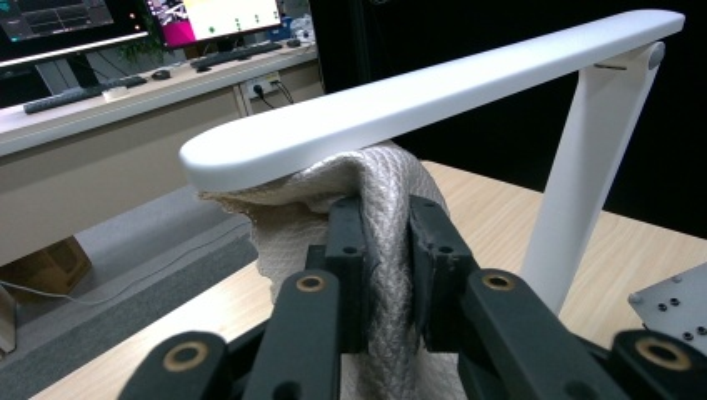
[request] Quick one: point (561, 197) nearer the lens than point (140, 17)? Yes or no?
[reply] Yes
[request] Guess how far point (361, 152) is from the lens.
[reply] It's roughly 9.3 cm from the lens.
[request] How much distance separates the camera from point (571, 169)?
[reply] Around 25.7 cm.
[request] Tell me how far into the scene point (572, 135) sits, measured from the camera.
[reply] It's about 25.0 cm away.
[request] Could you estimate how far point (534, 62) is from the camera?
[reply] That's 15.1 cm.
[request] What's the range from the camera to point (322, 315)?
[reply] Maybe 6.1 cm.
